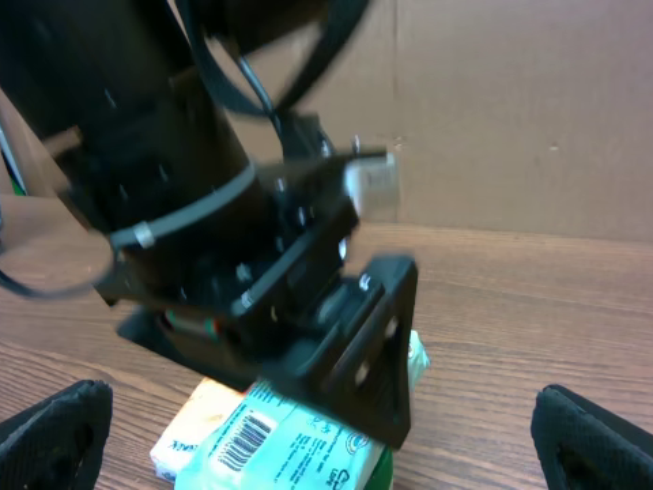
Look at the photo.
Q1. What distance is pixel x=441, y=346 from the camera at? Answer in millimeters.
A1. 393 mm

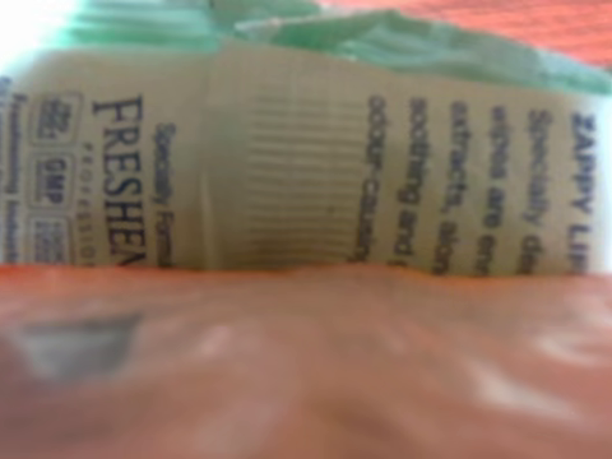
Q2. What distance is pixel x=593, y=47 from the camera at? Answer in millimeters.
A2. 263 mm

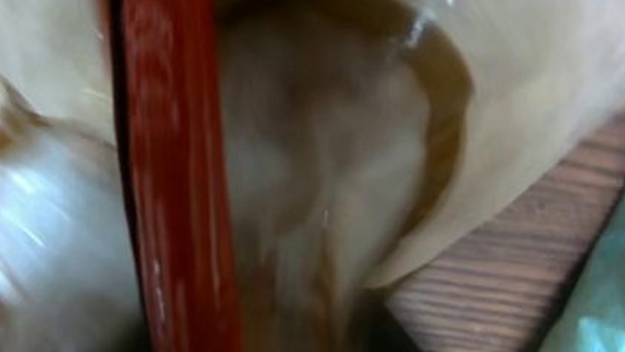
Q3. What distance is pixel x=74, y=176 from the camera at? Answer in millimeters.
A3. 125 mm

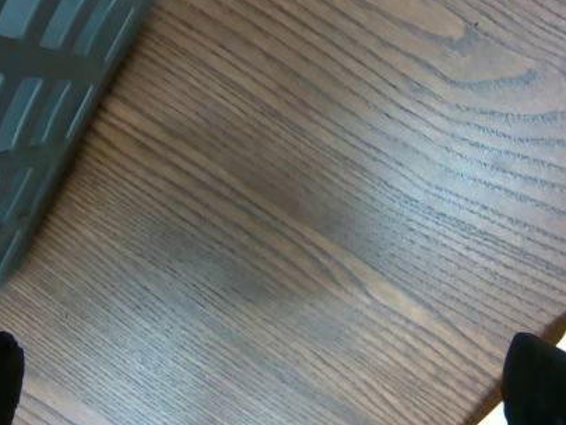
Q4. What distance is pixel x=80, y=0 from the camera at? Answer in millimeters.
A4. 133 mm

